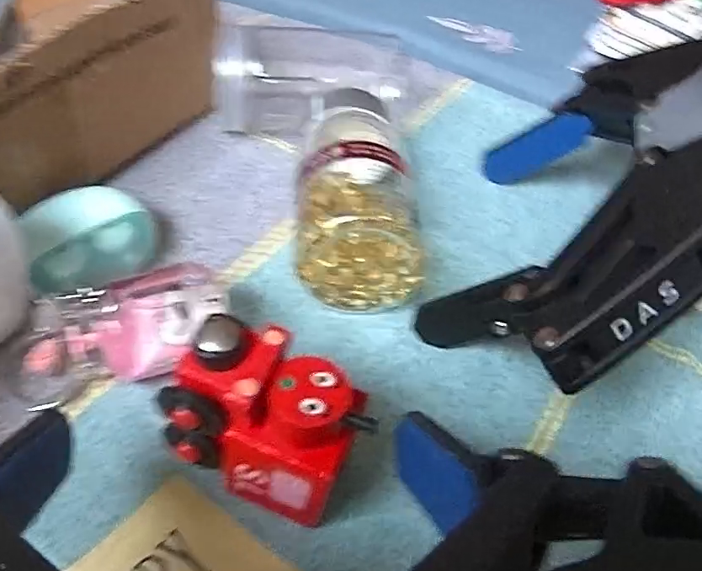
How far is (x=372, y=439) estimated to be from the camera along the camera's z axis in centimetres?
19.2

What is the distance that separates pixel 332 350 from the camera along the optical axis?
0.215m

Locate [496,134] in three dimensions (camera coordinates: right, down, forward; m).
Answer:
(0.080, -0.080, 0.328)

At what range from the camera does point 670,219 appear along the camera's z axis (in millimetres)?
156

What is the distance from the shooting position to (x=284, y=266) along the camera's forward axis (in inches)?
9.51

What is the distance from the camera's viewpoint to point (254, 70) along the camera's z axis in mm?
274

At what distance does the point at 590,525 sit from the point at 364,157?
0.518 ft

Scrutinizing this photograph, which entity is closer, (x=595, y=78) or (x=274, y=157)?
(x=595, y=78)

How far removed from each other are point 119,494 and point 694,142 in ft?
0.667

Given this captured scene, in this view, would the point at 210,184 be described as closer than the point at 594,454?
No

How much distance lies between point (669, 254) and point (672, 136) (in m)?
0.060

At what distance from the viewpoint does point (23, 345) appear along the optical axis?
200 mm

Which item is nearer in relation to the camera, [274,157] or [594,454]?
[594,454]

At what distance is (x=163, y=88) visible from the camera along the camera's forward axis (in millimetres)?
267

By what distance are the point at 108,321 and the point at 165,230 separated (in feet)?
0.257

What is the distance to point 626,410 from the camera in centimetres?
20.8

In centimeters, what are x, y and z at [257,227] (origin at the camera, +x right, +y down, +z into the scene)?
(-3.8, -2.4, 25.6)

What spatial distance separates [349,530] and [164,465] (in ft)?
0.192

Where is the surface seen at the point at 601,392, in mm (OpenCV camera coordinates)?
(92, 38, 212)

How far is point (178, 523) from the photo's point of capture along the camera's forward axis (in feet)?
0.541

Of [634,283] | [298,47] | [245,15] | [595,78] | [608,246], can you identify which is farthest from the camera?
[245,15]

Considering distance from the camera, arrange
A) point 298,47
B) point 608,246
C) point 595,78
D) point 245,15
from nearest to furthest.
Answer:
point 608,246, point 595,78, point 298,47, point 245,15

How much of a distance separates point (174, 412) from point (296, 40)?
20.9cm
